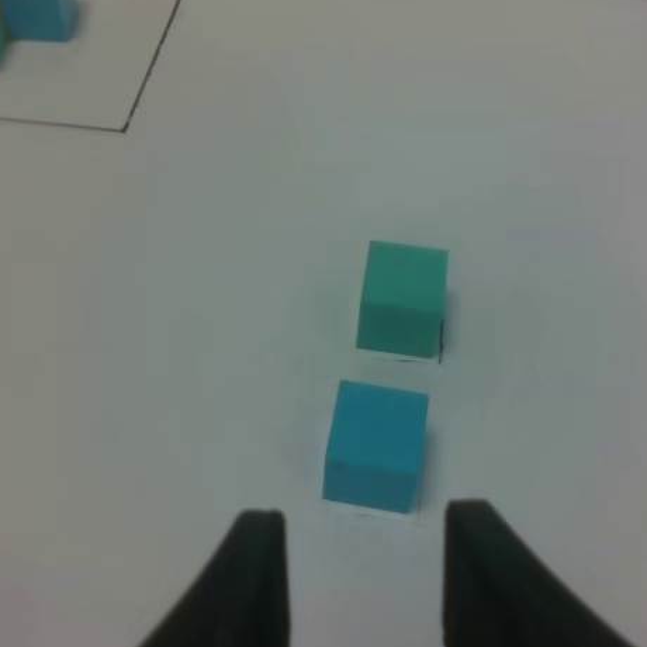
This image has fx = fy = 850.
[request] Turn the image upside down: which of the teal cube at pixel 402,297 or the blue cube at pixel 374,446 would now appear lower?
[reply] the teal cube
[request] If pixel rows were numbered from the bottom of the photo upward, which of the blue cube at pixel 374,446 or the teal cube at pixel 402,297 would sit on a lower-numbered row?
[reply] the blue cube
